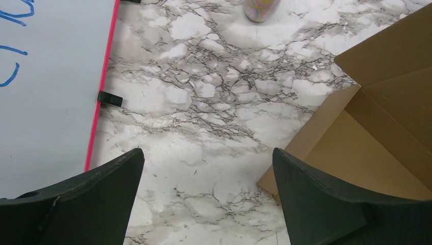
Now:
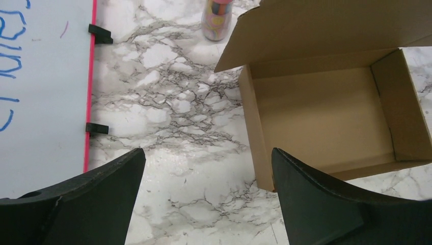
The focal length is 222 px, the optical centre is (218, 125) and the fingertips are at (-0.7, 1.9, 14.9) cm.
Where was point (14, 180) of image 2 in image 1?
[15, 145]
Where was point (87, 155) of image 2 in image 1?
[95, 127]
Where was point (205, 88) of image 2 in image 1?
[234, 74]
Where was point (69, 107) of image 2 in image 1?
[83, 70]
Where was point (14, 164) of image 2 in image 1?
[15, 126]
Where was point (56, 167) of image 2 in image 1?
[61, 135]
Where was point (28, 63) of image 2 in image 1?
[42, 9]
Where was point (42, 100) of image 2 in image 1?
[53, 57]
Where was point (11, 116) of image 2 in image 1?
[16, 70]
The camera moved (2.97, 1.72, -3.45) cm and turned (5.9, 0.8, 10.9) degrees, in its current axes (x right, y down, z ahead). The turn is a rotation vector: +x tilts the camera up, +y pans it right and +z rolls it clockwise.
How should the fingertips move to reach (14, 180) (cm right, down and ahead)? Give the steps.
In image 1: (15, 145)
Lens distortion: small
Corrected for the turn = (15, 145) rotated by (-5.9, -0.8, -10.9) degrees = (14, 209)
Disparity in y = 209 - 180 = 29 px
Pixels from centre = 209 - 125 = 84 px
Depth = (focal length · move down - pixels from centre · move ahead) / disparity = (222 · 1.72 - 84 · (-3.45)) / 29 = (381.84 - (-289.8)) / 29 = 671.64 / 29 = 23.2 cm
Right of the camera ≈ -21.7 cm
Down from the camera ≈ 5.9 cm
From the fingertips = (right, down, depth) - fingertips = (-21.7, 5.9, 23.2) - (-0.7, 1.9, 14.9) = (-21.0, 4.0, 8.3) cm
Between the fingers? no
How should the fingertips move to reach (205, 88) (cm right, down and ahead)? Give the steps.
In image 1: (234, 74)
Lens distortion: small
Corrected for the turn = (234, 74) rotated by (-5.9, -0.8, -10.9) degrees = (223, 96)
Disparity in x = 223 - 205 = 18 px
Pixels from centre = 223 - 218 = 5 px
Depth = (focal length · move right - pixels from centre · move ahead) / disparity = (222 · 2.97 - 5 · (-3.45)) / 18 = (659.34 - (-17.25)) / 18 = 676.59 / 18 = 37.6 cm
Right of the camera = (x - centre x) · depth / focal length = (205 - 218) · 37.6 / 222 = -2.2 cm
Down from the camera = (y - centre y) · depth / focal length = (88 - 125) · 37.6 / 222 = -6.3 cm
From the fingertips = (right, down, depth) - fingertips = (-2.2, -6.3, 37.6) - (-0.7, 1.9, 14.9) = (-1.5, -8.2, 22.7) cm
Between the fingers? no
